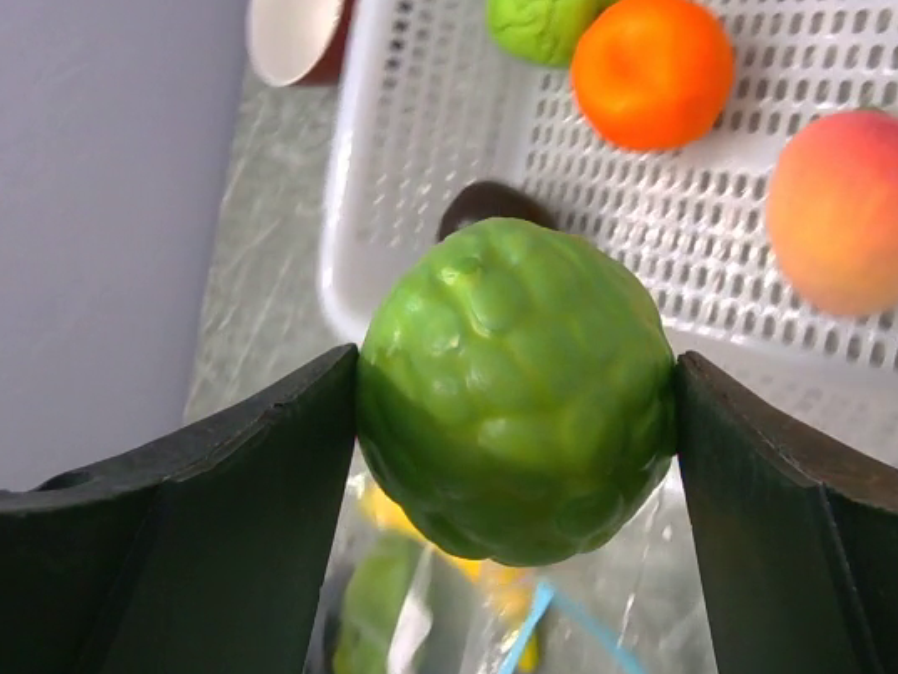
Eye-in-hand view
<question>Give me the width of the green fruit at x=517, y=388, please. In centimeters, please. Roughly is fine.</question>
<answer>7 centimeters</answer>
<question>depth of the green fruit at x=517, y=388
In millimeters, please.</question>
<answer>118 millimeters</answer>
